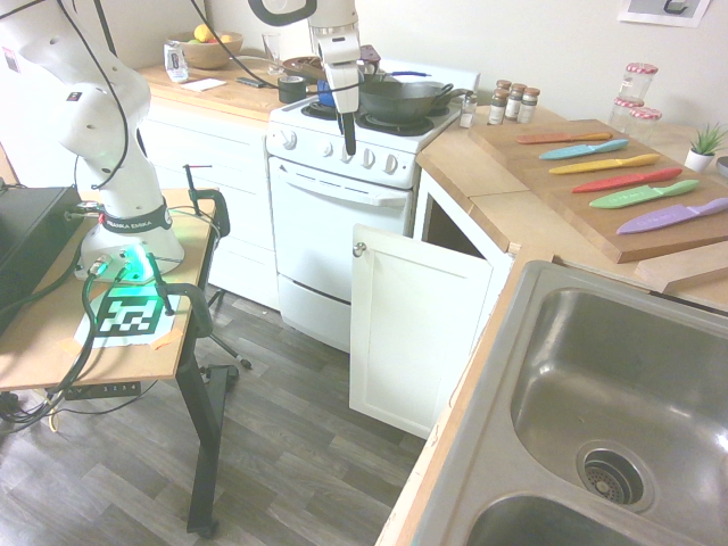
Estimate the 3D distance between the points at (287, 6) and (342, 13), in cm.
9.2
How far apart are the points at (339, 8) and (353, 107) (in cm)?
15.3
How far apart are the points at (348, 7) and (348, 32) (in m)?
0.036
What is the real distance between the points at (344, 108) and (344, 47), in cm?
9.5
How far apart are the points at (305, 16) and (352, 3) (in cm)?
8.3
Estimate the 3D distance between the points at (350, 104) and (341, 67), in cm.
5.9
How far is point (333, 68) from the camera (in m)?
0.739
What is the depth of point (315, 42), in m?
0.759
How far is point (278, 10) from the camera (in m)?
0.705
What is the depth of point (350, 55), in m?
0.730
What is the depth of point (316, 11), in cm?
72.6
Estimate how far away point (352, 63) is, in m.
0.743
